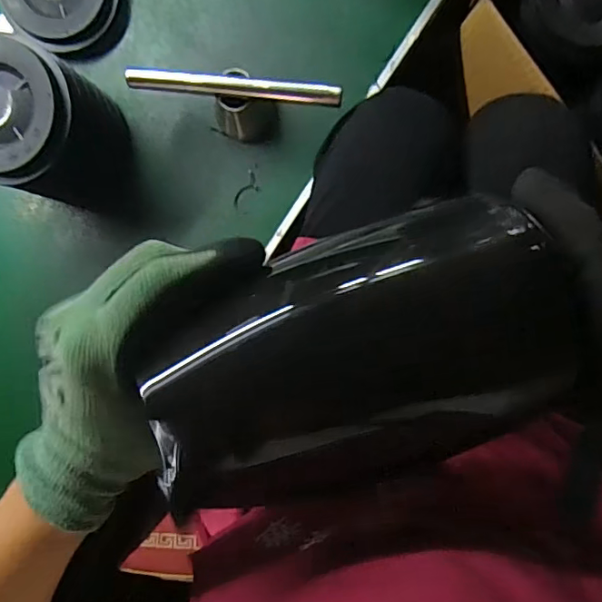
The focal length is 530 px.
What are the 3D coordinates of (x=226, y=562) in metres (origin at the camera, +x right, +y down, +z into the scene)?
(-0.045, 0.156, 0.297)

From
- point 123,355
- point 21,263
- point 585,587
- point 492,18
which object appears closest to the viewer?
point 123,355

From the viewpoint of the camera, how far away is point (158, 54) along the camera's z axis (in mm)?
587

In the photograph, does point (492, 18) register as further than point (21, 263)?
No

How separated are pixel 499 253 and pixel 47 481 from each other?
0.828ft

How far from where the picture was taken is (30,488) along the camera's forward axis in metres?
0.243

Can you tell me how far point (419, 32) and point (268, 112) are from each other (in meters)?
0.168

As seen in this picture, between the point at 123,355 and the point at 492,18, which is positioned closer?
the point at 123,355

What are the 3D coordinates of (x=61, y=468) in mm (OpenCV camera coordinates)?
(-113, 80, 241)

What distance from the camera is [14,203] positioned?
592 mm

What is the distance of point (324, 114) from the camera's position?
0.575 meters

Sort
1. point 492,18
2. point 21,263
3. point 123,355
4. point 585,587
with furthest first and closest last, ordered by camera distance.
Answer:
point 21,263
point 492,18
point 585,587
point 123,355

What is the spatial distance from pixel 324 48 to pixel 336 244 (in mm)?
400

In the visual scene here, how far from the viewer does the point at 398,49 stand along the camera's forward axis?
22.08 inches

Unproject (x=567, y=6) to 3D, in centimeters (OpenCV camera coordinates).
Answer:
(26.4, -28.7, 55.9)

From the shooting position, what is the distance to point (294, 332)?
0.299 metres

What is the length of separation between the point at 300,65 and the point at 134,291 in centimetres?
45.3

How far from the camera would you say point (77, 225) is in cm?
59.3

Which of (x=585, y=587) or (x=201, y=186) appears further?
(x=201, y=186)

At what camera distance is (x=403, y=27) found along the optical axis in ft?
1.888

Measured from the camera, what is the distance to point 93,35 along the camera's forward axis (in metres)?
0.570

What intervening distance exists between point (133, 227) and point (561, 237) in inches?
18.62

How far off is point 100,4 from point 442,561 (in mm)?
597
